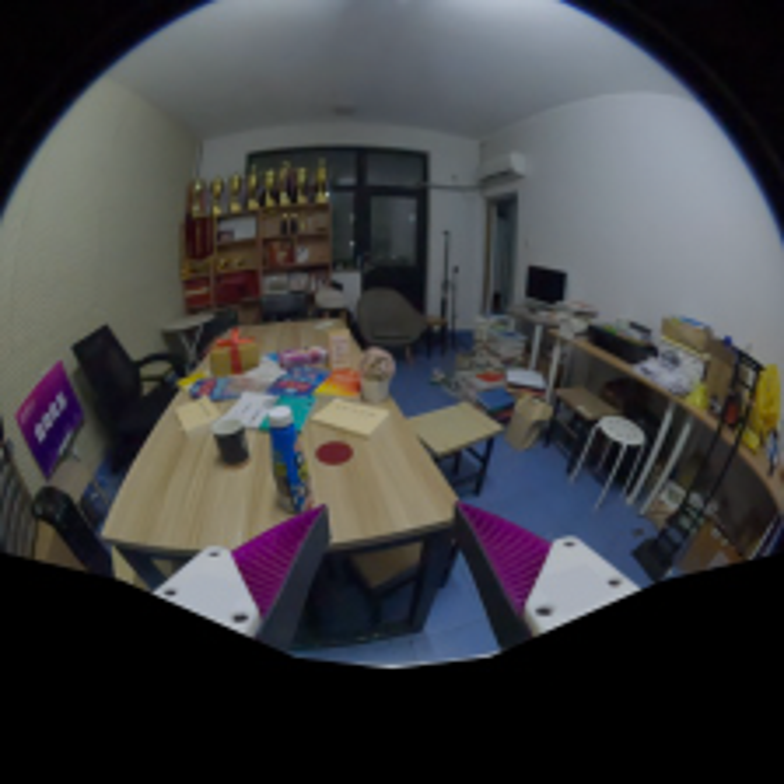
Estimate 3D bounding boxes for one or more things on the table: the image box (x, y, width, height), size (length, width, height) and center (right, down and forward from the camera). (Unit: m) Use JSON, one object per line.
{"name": "blue spray can", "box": [270, 406, 42, 108], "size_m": [0.063, 0.046, 0.216], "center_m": [-0.183, 0.144, 0.519]}

